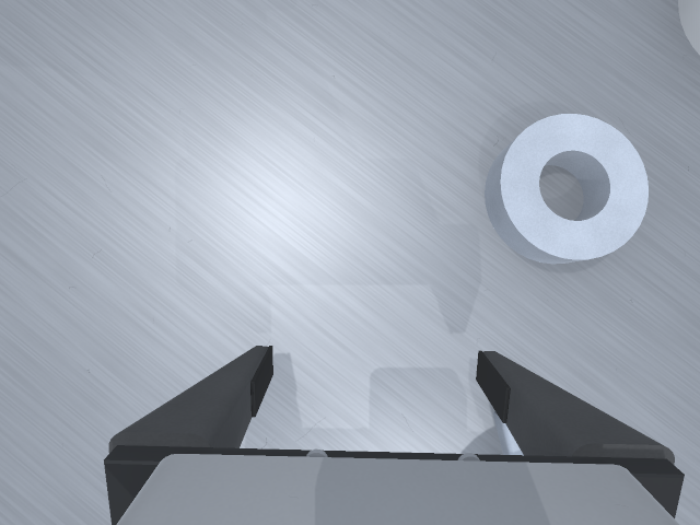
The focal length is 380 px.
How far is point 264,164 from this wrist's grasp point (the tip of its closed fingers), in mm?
107

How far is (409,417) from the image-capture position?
178mm

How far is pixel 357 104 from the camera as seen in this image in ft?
0.629

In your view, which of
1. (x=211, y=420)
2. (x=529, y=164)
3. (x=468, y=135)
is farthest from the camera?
(x=468, y=135)

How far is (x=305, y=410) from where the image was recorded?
0.177 meters

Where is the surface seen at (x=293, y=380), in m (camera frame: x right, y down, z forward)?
(-0.026, 0.054, 0.178)

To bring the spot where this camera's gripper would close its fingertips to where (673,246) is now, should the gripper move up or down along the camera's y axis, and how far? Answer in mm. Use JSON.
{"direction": "up", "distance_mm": 49}

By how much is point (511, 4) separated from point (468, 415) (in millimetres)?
207

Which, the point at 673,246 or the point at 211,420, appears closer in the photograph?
the point at 211,420

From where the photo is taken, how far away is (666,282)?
18.7 cm

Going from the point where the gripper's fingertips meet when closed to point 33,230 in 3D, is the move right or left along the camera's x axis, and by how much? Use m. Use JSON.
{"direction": "left", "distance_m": 0.160}

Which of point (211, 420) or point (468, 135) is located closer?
point (211, 420)

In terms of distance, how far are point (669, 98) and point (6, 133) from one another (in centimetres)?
33.0

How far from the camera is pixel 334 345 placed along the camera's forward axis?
0.180 m

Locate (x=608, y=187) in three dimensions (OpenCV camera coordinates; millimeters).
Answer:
(116, -34, 172)

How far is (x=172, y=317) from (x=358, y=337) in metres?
0.087

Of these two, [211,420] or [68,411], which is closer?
[211,420]

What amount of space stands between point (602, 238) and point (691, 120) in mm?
92

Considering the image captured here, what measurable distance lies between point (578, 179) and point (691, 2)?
0.107 metres

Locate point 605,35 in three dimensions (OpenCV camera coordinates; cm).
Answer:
(13.2, -11.7, 19.9)

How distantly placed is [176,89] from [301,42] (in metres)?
0.066

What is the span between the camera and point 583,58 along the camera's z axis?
197 mm

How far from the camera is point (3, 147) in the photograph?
0.186m

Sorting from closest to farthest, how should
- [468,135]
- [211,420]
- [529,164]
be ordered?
[211,420] → [529,164] → [468,135]

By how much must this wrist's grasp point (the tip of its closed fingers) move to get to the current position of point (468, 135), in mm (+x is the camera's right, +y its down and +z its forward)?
(49, -104, 35)

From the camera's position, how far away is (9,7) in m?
0.192

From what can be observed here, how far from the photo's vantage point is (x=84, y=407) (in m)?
0.175
